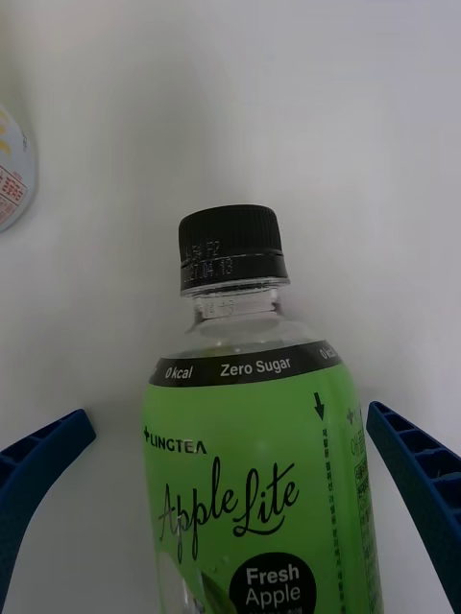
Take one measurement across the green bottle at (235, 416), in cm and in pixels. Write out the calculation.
True span ≈ 5.6 cm
Edges: (143, 427), (358, 403)
Span in pixels = √((358 − 143)² + (427 − 403)²) = 216 px
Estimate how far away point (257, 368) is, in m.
0.09
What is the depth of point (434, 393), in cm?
15.3
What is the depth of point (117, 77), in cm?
14.3
